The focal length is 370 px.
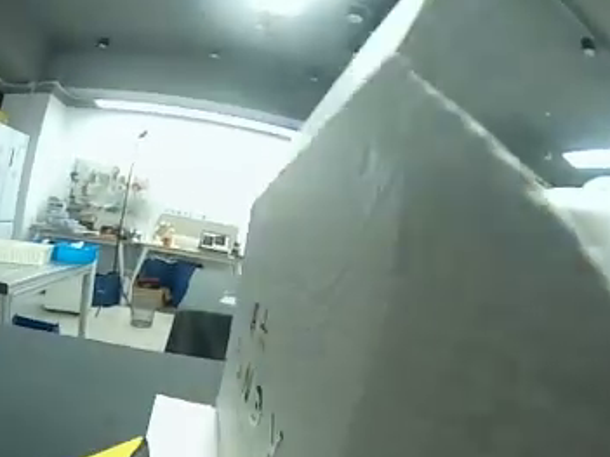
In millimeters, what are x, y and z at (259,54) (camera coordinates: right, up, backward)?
(-423, 2095, -3993)

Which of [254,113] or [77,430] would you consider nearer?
[77,430]

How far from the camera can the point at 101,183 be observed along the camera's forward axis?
4.222 meters

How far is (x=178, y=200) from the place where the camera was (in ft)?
14.799

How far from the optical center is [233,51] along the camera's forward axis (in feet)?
12.903

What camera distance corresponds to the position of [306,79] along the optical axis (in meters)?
4.506

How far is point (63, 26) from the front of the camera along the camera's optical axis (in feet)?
10.123

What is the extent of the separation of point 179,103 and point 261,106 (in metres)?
0.986

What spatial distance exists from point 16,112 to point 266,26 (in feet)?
9.981

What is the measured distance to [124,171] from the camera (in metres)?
4.326

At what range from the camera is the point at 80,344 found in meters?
0.579

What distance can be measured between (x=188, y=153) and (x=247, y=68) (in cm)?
137.3

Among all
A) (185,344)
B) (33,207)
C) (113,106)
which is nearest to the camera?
(185,344)

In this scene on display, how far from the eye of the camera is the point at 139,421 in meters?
0.386

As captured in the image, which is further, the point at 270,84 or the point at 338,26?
the point at 270,84

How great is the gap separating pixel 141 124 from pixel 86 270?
132.08 inches

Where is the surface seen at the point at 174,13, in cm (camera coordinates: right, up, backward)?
(-114.6, 230.2, -312.4)

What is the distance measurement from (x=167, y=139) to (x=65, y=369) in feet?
14.821

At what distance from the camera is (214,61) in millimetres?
4188

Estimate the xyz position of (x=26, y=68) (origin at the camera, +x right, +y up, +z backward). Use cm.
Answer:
(-296.5, 212.2, -305.2)

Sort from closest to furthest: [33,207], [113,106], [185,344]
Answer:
[185,344] → [33,207] → [113,106]

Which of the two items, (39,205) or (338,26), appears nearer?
(338,26)

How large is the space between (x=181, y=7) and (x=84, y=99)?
1.906 metres
